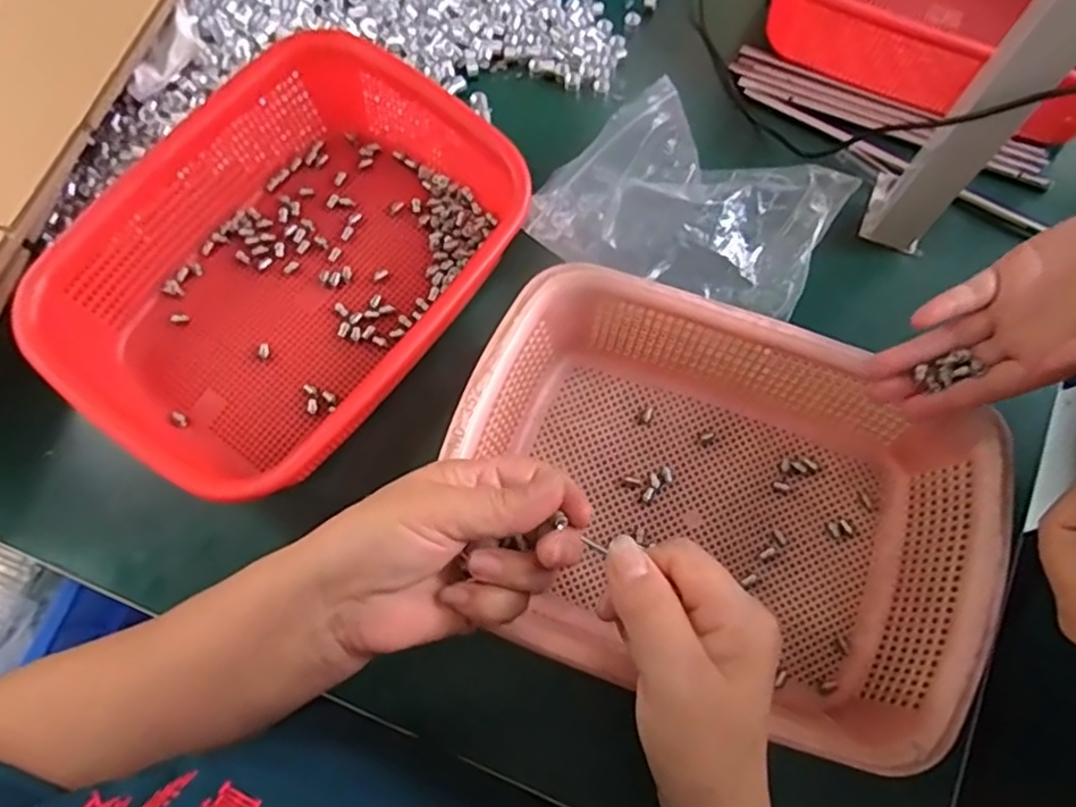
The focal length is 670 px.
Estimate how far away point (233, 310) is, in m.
0.41
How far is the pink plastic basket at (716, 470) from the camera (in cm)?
39.7
